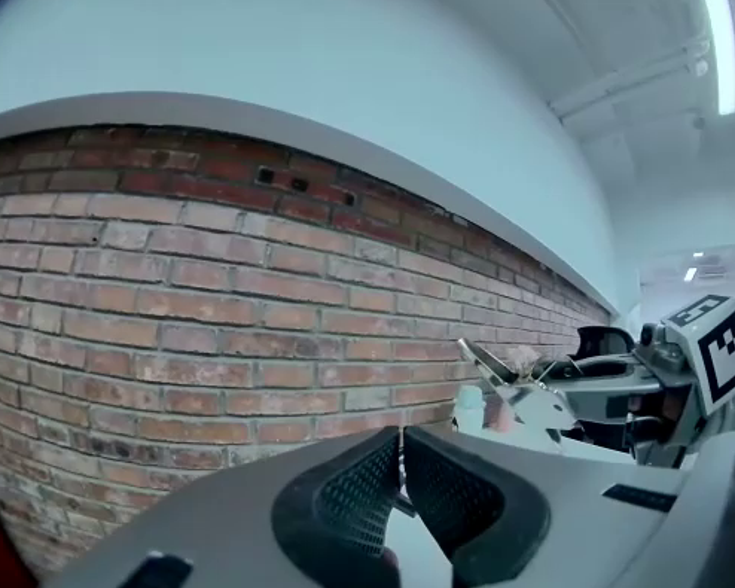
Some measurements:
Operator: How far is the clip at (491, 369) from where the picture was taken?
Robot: 17.4 centimeters
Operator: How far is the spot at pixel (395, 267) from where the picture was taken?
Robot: 55.5 centimeters
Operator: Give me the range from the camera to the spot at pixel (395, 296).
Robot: 54.5 centimeters
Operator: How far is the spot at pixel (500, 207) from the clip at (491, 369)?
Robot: 55.4 centimeters
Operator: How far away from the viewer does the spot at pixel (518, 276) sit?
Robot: 79.4 centimeters
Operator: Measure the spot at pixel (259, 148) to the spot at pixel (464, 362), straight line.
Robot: 77.7 centimeters
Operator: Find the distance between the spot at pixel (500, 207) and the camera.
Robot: 55.0 centimeters
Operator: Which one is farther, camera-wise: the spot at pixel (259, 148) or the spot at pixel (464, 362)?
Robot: the spot at pixel (464, 362)
